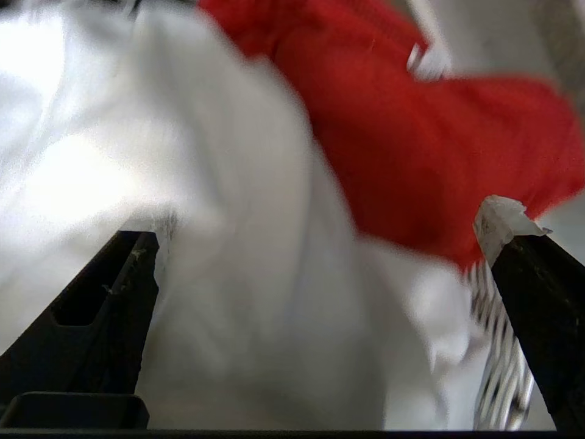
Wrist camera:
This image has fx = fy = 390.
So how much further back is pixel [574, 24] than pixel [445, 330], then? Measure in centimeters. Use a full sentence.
With pixel [445, 330] set to zero depth, pixel [574, 24] sits at 12 centimetres.
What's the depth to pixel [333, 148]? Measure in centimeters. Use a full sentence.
Relative to the camera, pixel [333, 148] sits at a depth of 17 centimetres.
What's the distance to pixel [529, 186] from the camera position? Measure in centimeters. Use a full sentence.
In camera coordinates, pixel [529, 186] has a depth of 17 centimetres.
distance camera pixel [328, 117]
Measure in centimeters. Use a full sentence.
Judging by eye, pixel [328, 117] is 17 centimetres from the camera.
